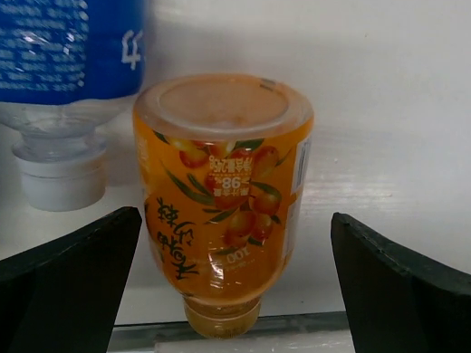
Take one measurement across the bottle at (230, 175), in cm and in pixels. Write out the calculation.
Actual size ≈ 11.7 cm
Opposite edges: (218, 75), (249, 329)
Size in the image = √((249 - 218)² + (329 - 75)²) = 256 px
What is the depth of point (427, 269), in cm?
8.4
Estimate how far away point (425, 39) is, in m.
0.180
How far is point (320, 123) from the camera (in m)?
0.184
